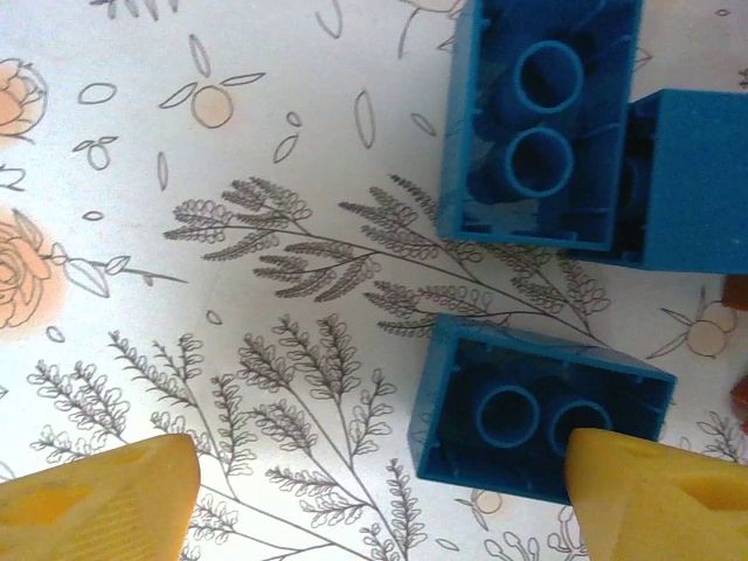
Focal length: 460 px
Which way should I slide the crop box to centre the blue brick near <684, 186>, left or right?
right
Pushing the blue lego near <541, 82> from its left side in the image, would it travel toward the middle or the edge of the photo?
the edge
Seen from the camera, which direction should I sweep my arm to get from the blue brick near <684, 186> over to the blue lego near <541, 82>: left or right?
left
